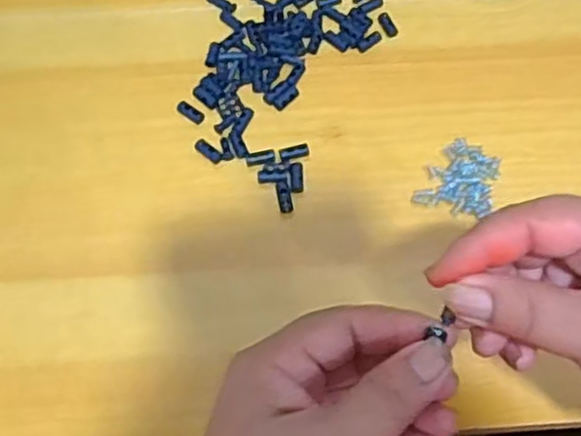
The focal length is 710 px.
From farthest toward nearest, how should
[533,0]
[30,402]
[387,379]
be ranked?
1. [533,0]
2. [30,402]
3. [387,379]

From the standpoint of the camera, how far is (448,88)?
46.6cm

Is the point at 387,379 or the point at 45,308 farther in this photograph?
the point at 45,308

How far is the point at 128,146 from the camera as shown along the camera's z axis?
1.458 ft

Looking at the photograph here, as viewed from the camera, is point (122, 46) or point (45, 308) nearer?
point (45, 308)

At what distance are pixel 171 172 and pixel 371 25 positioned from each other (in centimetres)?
17.5

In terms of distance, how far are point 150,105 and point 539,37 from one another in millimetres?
271

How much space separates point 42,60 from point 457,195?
28.8cm

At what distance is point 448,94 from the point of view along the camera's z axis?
0.464 meters

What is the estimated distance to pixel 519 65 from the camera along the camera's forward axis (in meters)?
0.476

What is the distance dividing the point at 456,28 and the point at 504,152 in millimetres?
103

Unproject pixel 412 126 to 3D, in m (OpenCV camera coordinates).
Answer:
(0.078, -0.059, 0.453)

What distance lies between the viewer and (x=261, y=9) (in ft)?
1.611

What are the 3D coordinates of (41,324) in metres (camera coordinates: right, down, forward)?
(-0.135, 0.056, 0.396)

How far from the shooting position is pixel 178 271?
0.411 metres

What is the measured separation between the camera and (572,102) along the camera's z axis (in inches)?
18.39

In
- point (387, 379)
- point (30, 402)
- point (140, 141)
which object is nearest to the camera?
point (387, 379)

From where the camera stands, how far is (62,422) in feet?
1.229

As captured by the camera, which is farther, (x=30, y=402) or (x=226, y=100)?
(x=226, y=100)

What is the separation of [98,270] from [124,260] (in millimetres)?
15

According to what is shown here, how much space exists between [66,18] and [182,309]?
0.236 m

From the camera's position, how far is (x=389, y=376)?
259mm

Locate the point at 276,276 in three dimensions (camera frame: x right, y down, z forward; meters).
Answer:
(-0.008, 0.032, 0.410)
